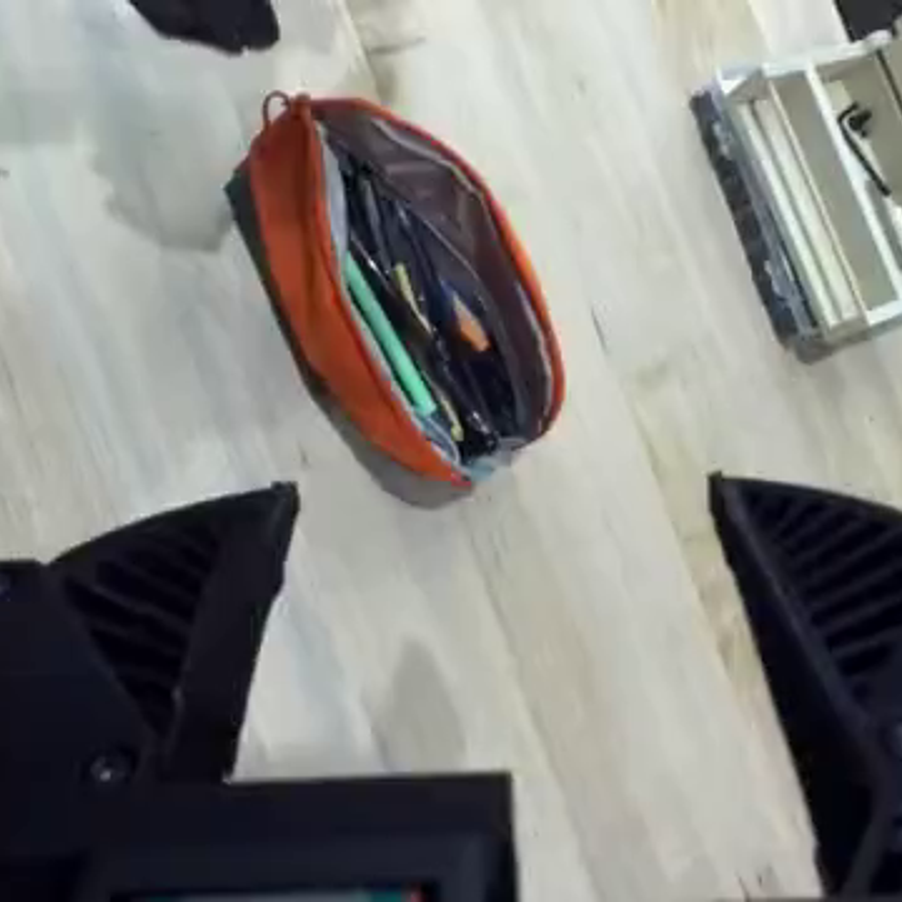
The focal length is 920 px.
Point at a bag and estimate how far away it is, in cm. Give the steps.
Pixel: (394, 266)
Edges: (300, 95), (496, 465)
Span in the image = sqrt((496 - 300)**2 + (465 - 95)**2) = 419 px
Physical span ~ 22.1 cm
Depth = focal length * physical span / span in the image = 920 * 22.1 / 419 = 48.5 cm
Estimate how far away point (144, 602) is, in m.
0.144
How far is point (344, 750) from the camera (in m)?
0.493
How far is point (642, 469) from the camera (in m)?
0.596
